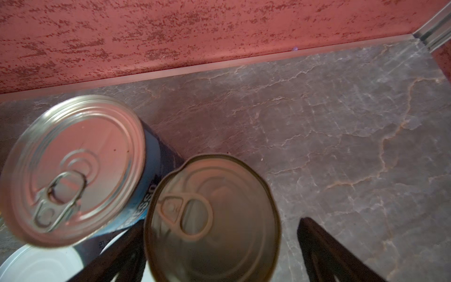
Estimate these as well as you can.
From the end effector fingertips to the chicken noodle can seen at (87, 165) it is 9 centimeters.
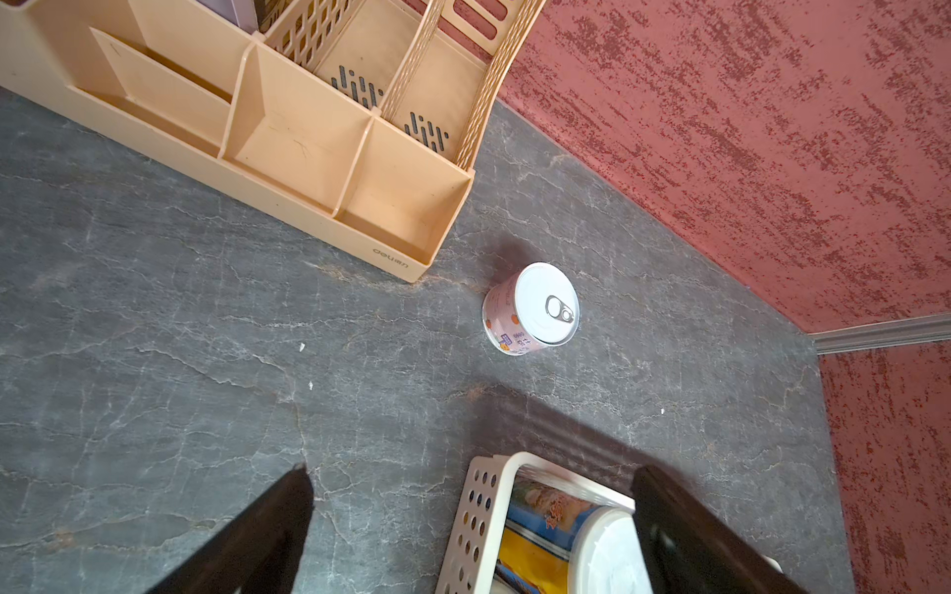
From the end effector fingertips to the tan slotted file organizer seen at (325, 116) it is 25 centimeters.
